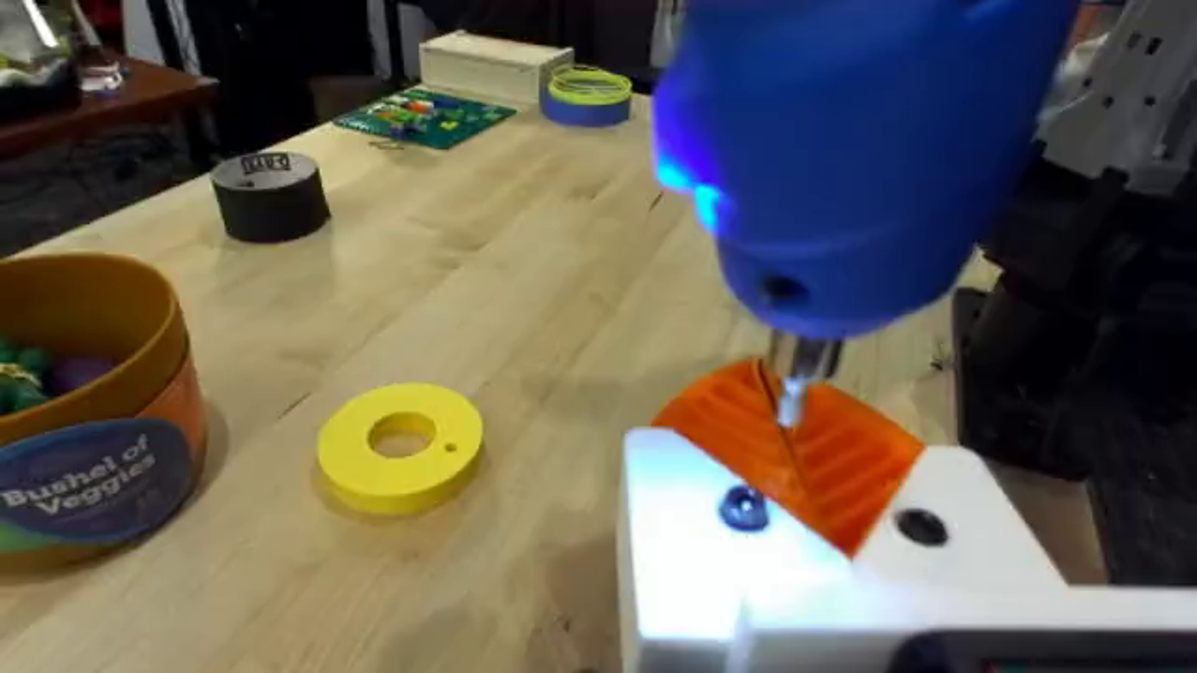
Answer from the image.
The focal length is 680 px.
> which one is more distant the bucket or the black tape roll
the black tape roll
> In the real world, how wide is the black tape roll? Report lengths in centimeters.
8.3cm
